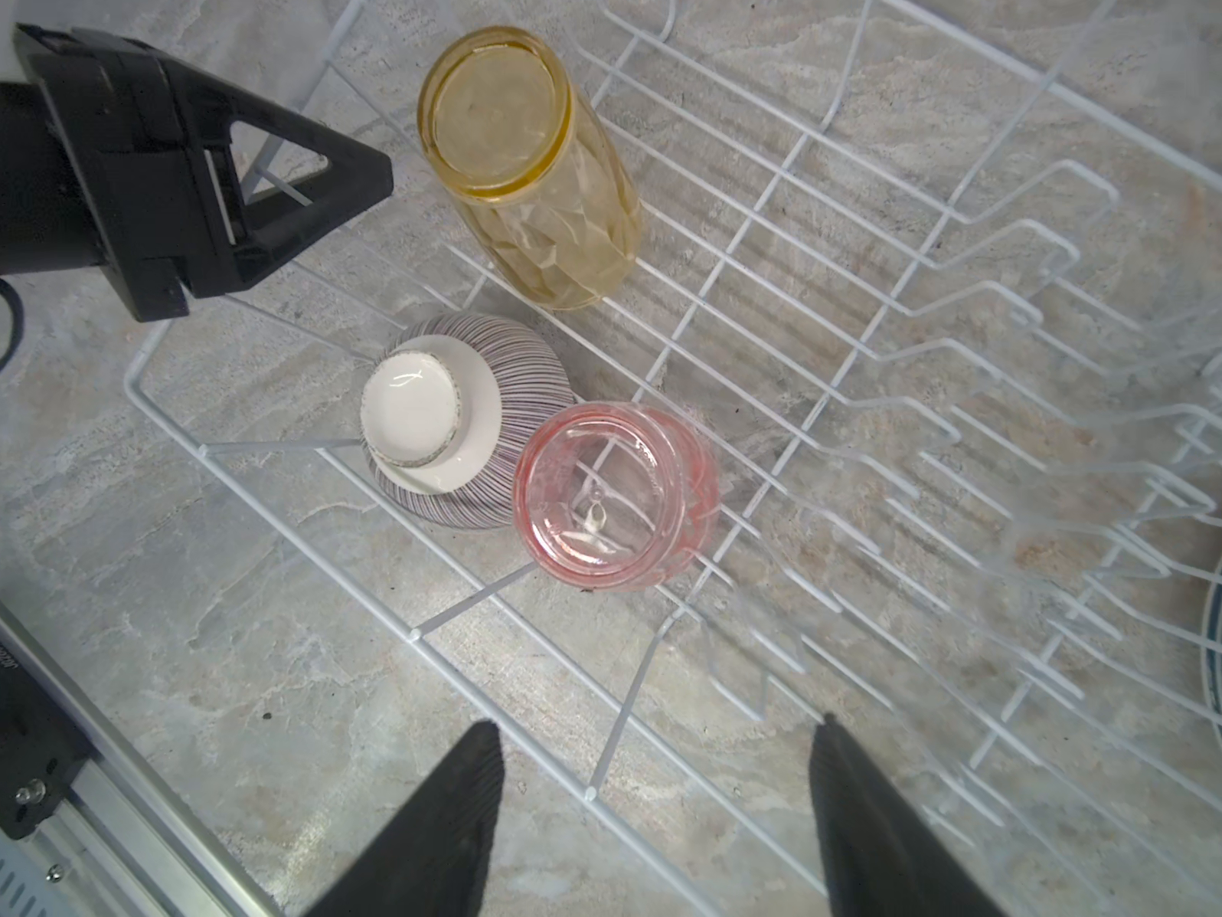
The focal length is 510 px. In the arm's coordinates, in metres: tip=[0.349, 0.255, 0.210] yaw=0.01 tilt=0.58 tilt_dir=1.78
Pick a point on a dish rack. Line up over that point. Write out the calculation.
Dish rack: pixel (1003, 443)
Where the gripper would land: (694, 594)
Offset right in the picture ≈ 0.155 m
Offset up in the picture ≈ 0.073 m
Picture right, in the arm's axes = (cos(yaw), sin(yaw)) = (cos(0.01), sin(0.01)) = (1.000, 0.010)
Picture up, in the arm's axes = (-sin(yaw), cos(yaw)) = (-0.010, 1.000)
Move = offset right × picture right + offset up × picture up = 0.155 × (1.000, 0.010) + 0.073 × (-0.010, 1.000) = (0.154, 0.075) m
New position = tip + move = (0.349, 0.255) + (0.154, 0.075) = (0.503, 0.330) m
Distance to move = √(0.154² + 0.075²) = 0.171 m
Lined up before the move (within 0.02 m)? 0.171 ≥ 0.02, so no
